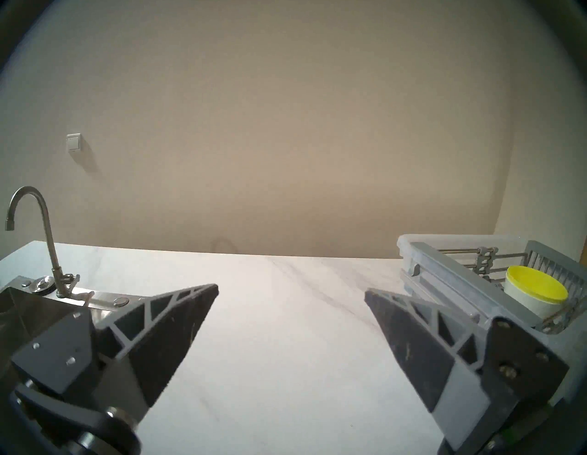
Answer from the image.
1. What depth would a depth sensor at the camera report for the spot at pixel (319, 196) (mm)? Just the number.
1010
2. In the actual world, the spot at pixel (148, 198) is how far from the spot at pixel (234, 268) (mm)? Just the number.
578
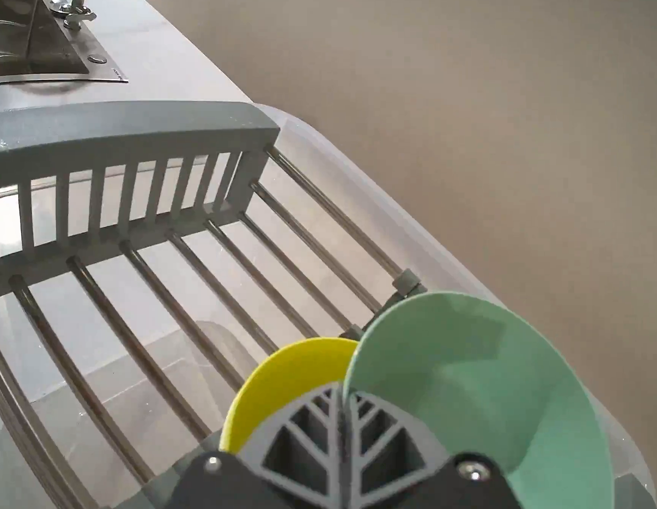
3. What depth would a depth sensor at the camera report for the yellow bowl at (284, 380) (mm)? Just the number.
164
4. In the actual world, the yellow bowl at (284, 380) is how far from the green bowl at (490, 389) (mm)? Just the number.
102
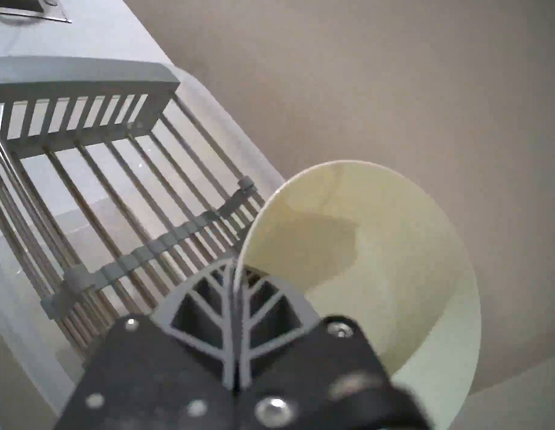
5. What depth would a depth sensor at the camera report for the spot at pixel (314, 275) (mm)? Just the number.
191
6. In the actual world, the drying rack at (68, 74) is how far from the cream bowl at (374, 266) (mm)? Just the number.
273
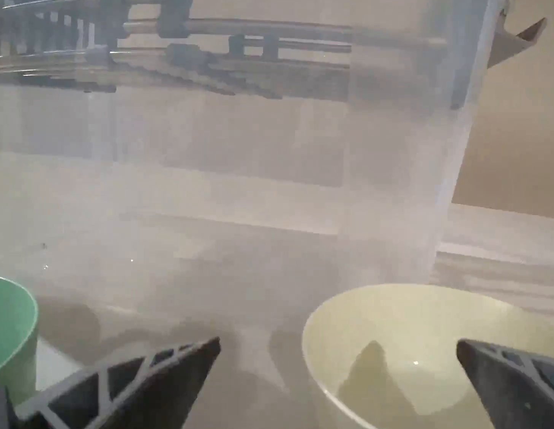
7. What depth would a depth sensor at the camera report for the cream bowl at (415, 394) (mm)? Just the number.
164
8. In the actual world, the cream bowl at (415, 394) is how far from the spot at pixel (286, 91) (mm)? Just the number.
158
